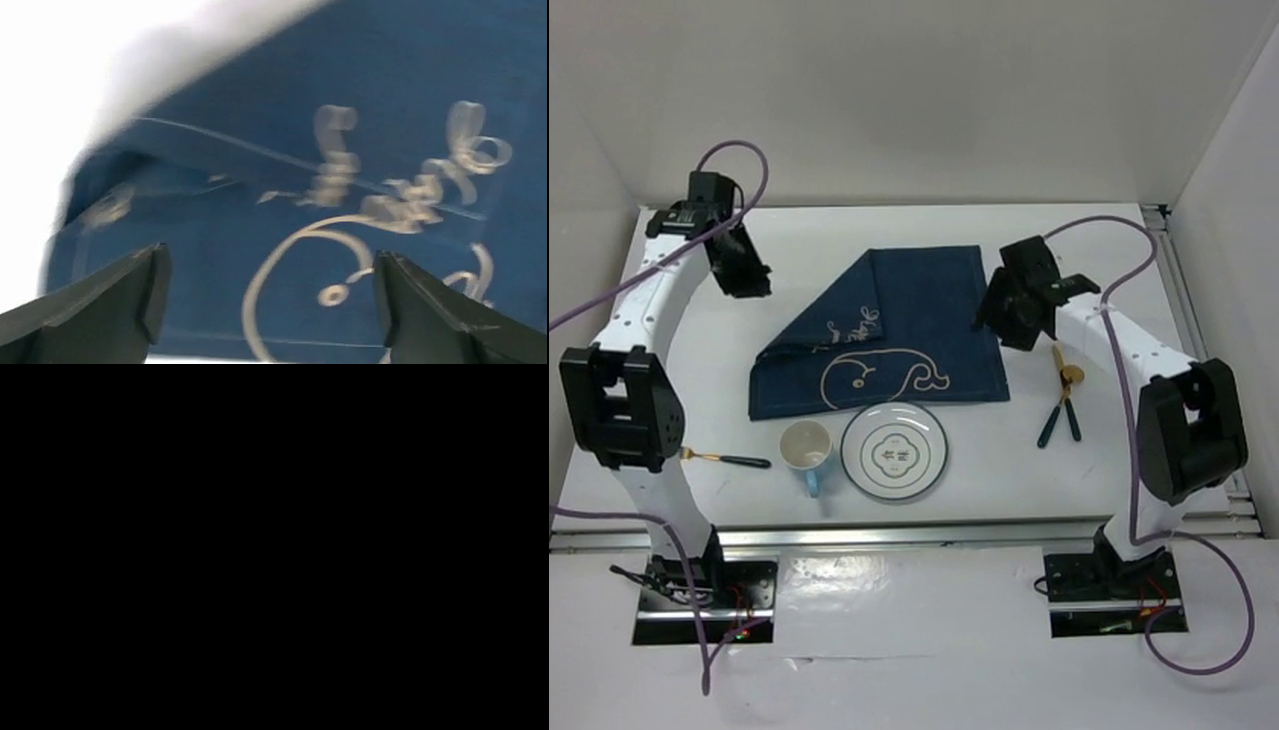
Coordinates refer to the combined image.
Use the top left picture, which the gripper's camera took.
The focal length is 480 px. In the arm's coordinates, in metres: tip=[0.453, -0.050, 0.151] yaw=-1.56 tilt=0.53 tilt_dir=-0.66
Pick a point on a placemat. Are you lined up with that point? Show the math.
Placemat: at (409, 93)
Going straight down, the gripper lands at: (195, 130)
Gap right in the image ≈ 0.131 m
Gap up in the image ≈ 0.011 m
Image right, in the arm's axes = (cos(yaw), sin(yaw)) = (cos(-1.56), sin(-1.56)) = (0.011, -1.000)
Image up, in the arm's axes = (-sin(yaw), cos(yaw)) = (1.000, 0.011)
Move = gap right × image right + gap up × image up = 0.131 × (0.011, -1.000) + 0.011 × (1.000, 0.011) = (0.012, -0.131) m
Goal = tip + move = (0.453, -0.050) + (0.012, -0.131) = (0.465, -0.181) m
Length of the move = √(0.012² + (-0.131)²) = 0.132 m
Lined up (within 0.02 m)? 0.132 ≥ 0.02, so no
